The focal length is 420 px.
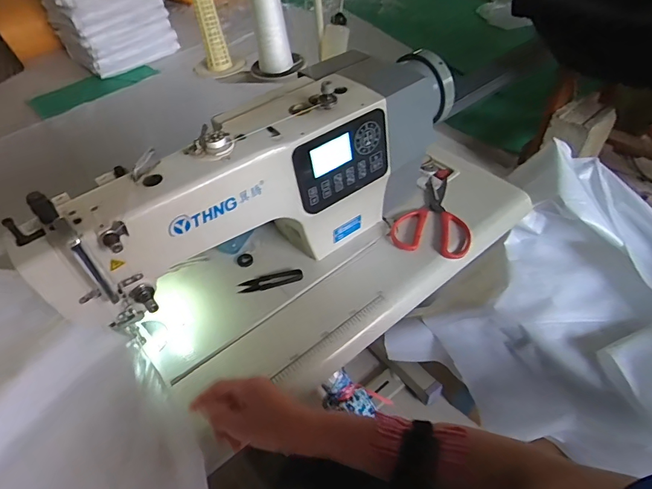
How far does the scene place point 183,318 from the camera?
619 mm

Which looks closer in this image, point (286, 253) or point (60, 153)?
point (286, 253)

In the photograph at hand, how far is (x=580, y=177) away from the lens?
0.839 meters

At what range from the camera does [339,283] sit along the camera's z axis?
628 mm

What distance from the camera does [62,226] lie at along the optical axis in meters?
0.391

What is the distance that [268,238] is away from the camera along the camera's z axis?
2.348 feet

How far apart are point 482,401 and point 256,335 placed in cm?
63.3

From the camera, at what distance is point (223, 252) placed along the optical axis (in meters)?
0.689

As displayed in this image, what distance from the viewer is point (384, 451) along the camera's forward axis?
1.402 feet

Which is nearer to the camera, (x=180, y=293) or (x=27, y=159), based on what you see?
(x=180, y=293)

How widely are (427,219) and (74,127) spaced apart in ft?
7.742

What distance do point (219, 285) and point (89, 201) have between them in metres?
0.247

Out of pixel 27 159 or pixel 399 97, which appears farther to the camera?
pixel 27 159

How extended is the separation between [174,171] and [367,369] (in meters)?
1.065

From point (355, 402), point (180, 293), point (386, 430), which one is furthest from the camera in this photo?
point (355, 402)

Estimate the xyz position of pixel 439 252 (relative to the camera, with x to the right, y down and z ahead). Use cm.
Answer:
(17.7, 1.2, 66.5)

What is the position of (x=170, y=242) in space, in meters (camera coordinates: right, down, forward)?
(-0.177, -0.002, 0.482)

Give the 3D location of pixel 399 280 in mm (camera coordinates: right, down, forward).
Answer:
(110, 54, 634)

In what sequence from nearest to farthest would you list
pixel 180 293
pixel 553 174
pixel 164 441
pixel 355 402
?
pixel 164 441 < pixel 180 293 < pixel 355 402 < pixel 553 174

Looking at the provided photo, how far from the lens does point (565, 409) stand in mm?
822

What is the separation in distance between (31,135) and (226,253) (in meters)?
2.217

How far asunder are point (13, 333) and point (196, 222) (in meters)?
0.272

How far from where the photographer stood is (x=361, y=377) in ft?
4.526
